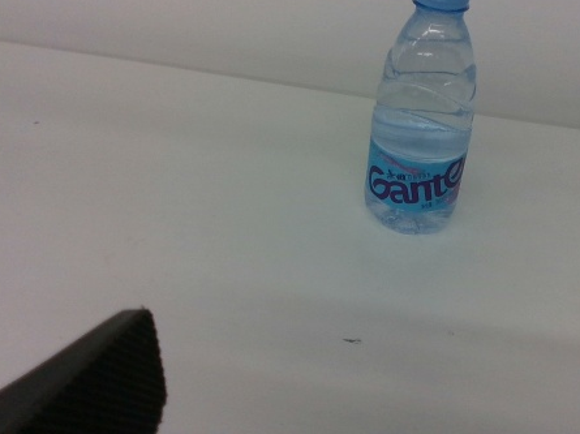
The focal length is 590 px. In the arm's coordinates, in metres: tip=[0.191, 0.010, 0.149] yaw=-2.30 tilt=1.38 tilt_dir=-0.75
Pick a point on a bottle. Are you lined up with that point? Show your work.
Bottle: at (422, 116)
Where the gripper would land, going straight down: below the image
Error right in the image ≈ 0.031 m
Error up in the image ≈ 0.236 m
Image right, in the arm's axes = (cos(yaw), sin(yaw)) = (cos(-2.30), sin(-2.30)) = (-0.666, -0.746)
Image up, in the arm's axes = (-sin(yaw), cos(yaw)) = (0.746, -0.666)
Move = error right × image right + error up × image up = 0.031 × (-0.666, -0.746) + 0.236 × (0.746, -0.666) = (0.155, -0.180) m
New position = tip + move = (0.191, 0.010) + (0.155, -0.180) = (0.346, -0.170) m
Length of the move = √(0.155² + (-0.180)²) = 0.238 m
Lined up (within 0.02 m)? 0.238 ≥ 0.02, so no
